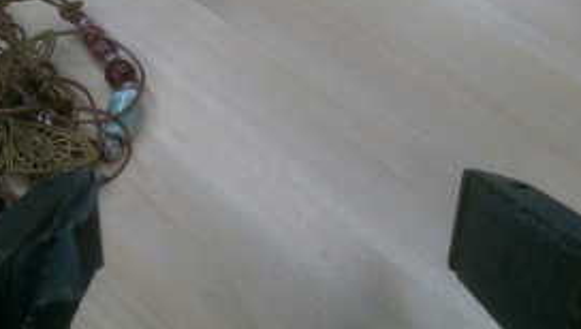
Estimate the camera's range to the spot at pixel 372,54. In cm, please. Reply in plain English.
The distance between the lens and the spot at pixel 372,54 is 15.6cm.
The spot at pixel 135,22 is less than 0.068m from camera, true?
No.
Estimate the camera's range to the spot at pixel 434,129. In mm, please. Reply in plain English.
From the viewpoint of this photo, the spot at pixel 434,129 is 147mm away.
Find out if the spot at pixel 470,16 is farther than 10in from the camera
No.
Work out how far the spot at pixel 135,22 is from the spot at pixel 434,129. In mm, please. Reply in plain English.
The actual distance between the spot at pixel 135,22 and the spot at pixel 434,129 is close to 104mm.
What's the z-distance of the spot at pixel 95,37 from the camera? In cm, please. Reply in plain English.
The spot at pixel 95,37 appears at a camera distance of 14.5cm.
